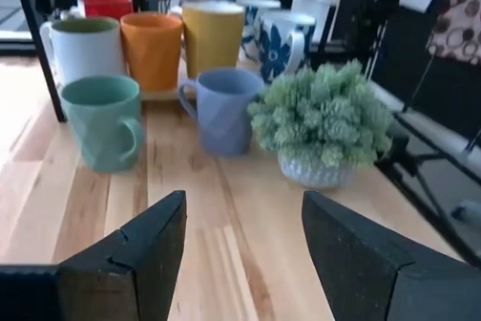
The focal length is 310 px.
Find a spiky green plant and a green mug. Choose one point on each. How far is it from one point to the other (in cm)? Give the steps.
Spiky green plant: pixel (321, 118), depth ≈ 31.0 cm
Green mug: pixel (100, 97), depth ≈ 39.8 cm
Offset across the image ≈ 25.8 cm
Depth offset = 39.8 − 31.0 = 8.8 cm
Total distance = √(offset across the image² + depth offset²) = √(25.8² + 8.8²) = 27.3 cm
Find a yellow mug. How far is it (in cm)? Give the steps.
Position in the image: (213, 16)
Edge pixels: (185, 41), (242, 26)
Apparent size = √((242 − 185)² + (41 − 26)²) = 59 px
Real size ≈ 8.7 cm
Distance = focal length × real size / apparent size = 310 × 8.7 / 59 = 45.7 cm
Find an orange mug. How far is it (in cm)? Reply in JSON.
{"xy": [152, 29], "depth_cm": 41.8}
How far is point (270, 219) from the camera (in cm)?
34.7
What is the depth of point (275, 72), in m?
0.50
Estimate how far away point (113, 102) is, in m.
0.41
